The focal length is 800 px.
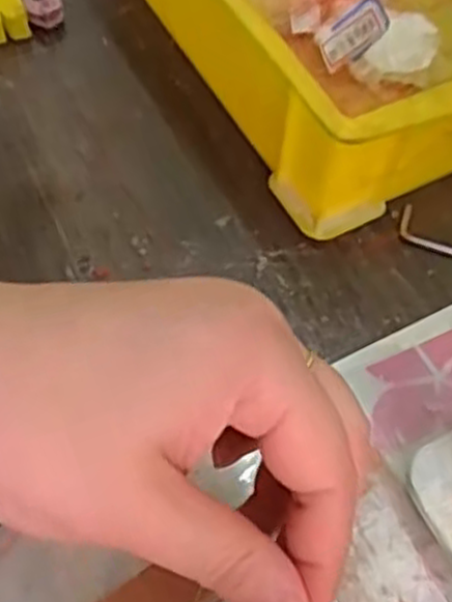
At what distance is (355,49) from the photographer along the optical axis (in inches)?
15.60

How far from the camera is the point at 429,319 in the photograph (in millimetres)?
339

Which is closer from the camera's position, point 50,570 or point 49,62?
point 50,570

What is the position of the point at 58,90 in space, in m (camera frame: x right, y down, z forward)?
(-0.080, -0.101, 0.401)

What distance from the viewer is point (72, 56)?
16.43 inches

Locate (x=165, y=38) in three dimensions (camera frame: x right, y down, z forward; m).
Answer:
(-0.030, -0.131, 0.416)

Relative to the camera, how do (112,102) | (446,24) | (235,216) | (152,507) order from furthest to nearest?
(446,24) > (112,102) > (235,216) > (152,507)

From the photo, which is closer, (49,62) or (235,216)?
(235,216)

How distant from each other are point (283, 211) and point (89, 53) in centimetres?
13.7

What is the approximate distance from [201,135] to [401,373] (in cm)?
14.7

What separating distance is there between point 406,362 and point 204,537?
163 mm

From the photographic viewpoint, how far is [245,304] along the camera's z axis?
0.643 ft

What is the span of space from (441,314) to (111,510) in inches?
7.81

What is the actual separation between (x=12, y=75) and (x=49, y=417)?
0.266 m

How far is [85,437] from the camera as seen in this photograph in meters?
0.186

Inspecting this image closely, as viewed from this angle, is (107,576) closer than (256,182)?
Yes

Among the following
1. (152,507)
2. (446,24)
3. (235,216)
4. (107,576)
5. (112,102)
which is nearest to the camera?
(152,507)

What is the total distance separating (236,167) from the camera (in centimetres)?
37.1

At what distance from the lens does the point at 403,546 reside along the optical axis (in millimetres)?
285

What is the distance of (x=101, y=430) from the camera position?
0.610ft

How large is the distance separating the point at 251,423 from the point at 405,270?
183 millimetres

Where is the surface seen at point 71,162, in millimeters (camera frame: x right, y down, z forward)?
(-71, -63, 378)

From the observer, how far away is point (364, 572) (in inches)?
10.97
